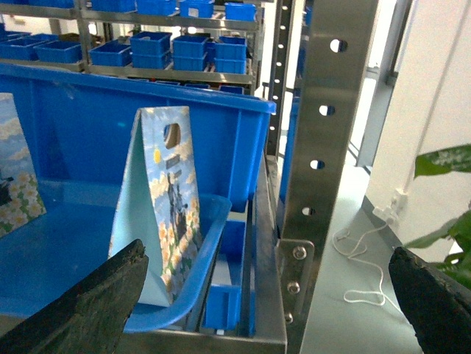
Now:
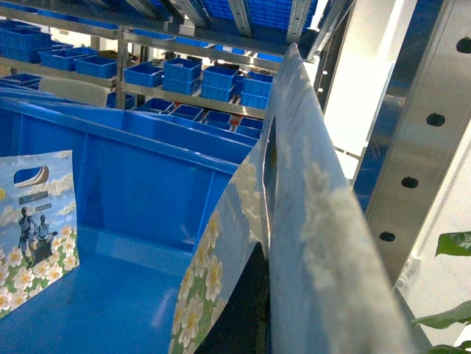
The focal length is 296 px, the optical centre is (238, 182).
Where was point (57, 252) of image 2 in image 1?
[17, 198]
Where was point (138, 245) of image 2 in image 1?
[107, 190]
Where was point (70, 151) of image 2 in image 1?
[9, 94]
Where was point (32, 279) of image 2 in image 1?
out of view
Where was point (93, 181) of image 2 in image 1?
[49, 132]
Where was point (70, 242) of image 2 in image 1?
[30, 189]
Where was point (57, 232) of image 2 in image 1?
[12, 178]
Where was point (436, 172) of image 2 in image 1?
[360, 26]
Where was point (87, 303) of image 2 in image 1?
[55, 240]
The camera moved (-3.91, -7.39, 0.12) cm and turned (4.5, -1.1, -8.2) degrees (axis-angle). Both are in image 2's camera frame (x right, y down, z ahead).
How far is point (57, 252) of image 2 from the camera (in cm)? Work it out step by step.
In image 1: (17, 198)
Lens distortion: small
With the camera's turn undone = (17, 198) rotated by (-4.5, 1.1, 8.2) degrees = (23, 190)
Parallax in y = 190 - 252 = -62 px
Pixels from centre = 190 - 182 = 8 px
Depth = (focal length * move down - pixels from centre * move ahead) / parallax = (296 * (-7.39) - 8 * 0.12) / (-62) = (-2187.44 - 0.96) / (-62) = -2188.4 / (-62) = 35.3 cm
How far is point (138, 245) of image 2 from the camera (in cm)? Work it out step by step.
In image 1: (107, 190)
Lens distortion: small
With the camera's turn undone = (107, 190) rotated by (-4.5, 1.1, 8.2) degrees = (112, 195)
Parallax in y = 195 - 245 = -50 px
Pixels from centre = 195 - 182 = 13 px
Depth = (focal length * move down - pixels from centre * move ahead) / parallax = (296 * (-7.39) - 13 * 0.12) / (-50) = (-2187.44 - 1.56) / (-50) = -2189 / (-50) = 43.8 cm
